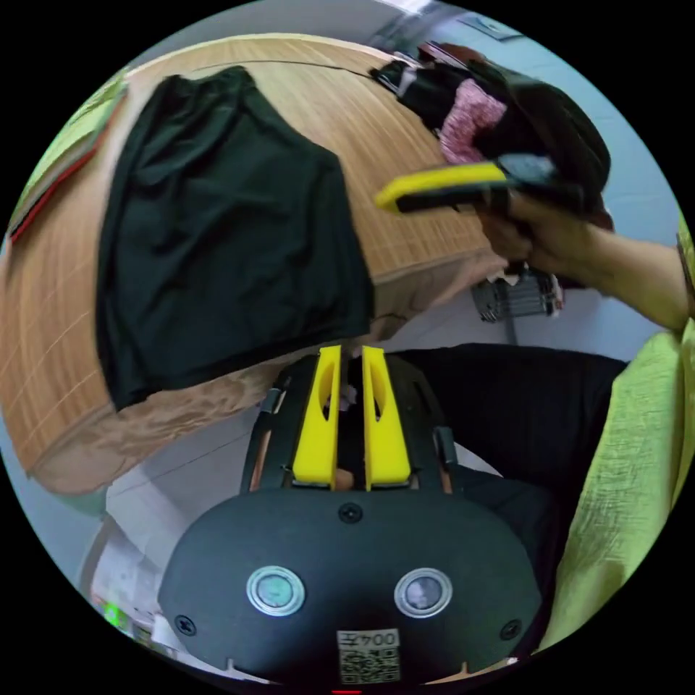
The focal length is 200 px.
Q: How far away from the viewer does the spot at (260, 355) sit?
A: 28.2 cm
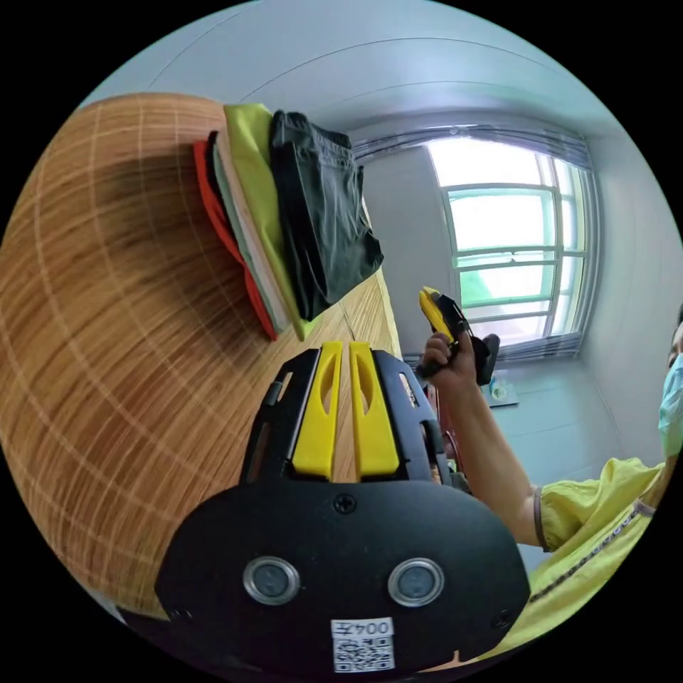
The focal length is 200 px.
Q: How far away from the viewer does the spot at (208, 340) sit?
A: 13.2 cm
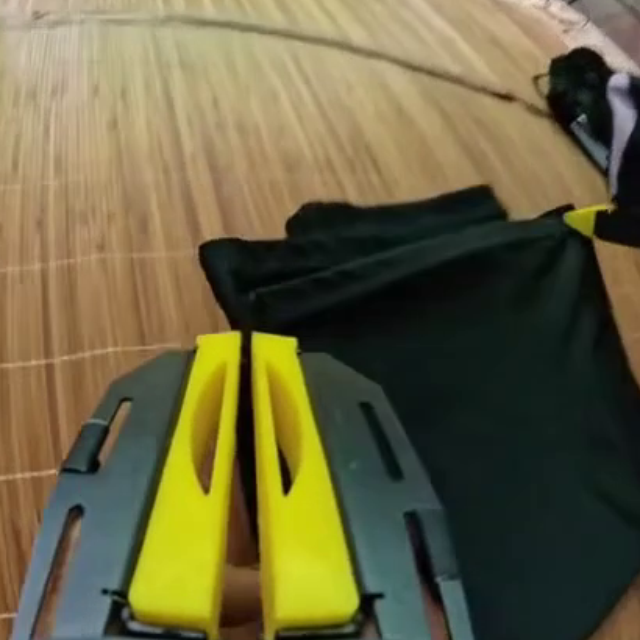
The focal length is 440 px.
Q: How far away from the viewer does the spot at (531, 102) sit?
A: 61.0 cm
